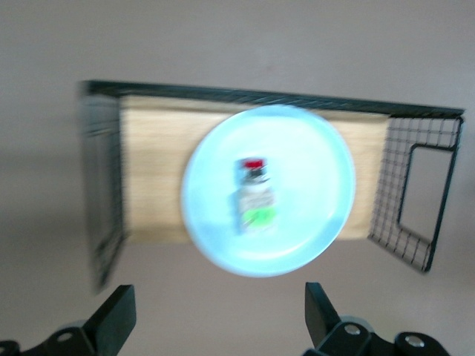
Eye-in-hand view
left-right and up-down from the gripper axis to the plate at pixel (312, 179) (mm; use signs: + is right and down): 93, -50
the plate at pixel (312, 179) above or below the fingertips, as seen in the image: above
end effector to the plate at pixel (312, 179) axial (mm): 173
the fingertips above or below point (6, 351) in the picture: above
